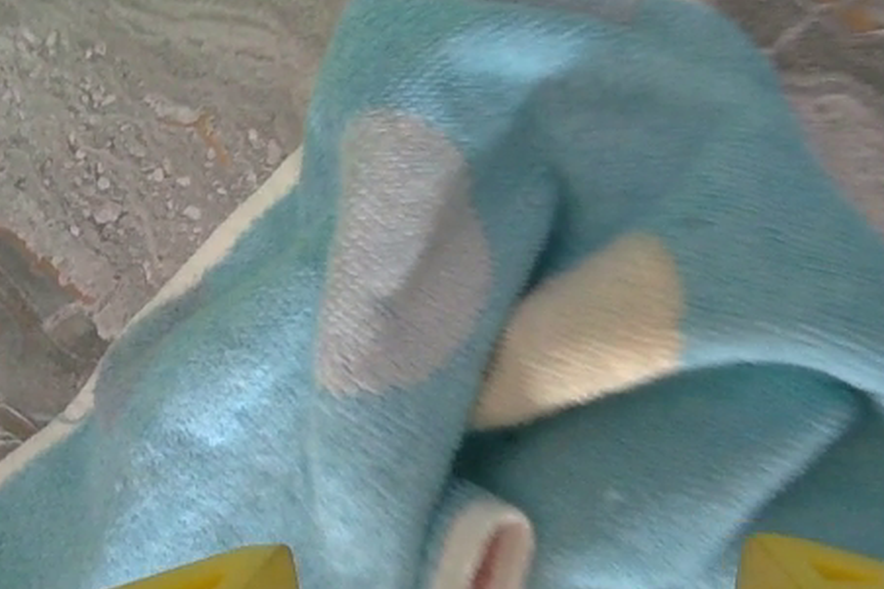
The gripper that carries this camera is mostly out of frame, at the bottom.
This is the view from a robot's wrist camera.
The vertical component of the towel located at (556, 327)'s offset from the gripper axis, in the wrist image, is 1.2 cm up.
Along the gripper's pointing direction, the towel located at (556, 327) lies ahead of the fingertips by 4.3 cm.
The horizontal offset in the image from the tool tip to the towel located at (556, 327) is 0.7 cm to the right.
